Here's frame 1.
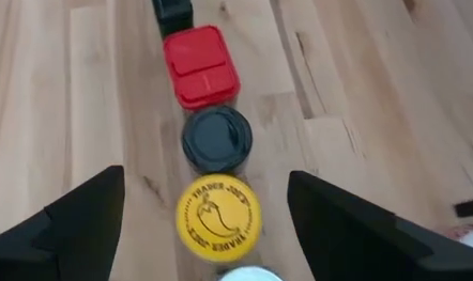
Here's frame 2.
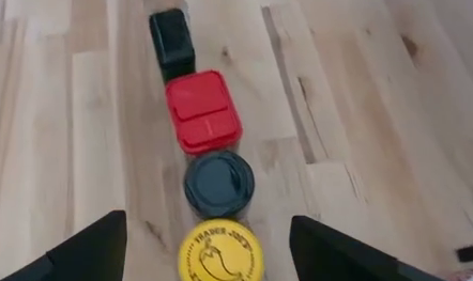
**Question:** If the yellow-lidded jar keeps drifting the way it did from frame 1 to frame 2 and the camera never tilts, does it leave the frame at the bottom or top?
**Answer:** bottom

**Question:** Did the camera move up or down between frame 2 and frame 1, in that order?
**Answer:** down

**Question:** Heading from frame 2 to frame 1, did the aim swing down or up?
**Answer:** down

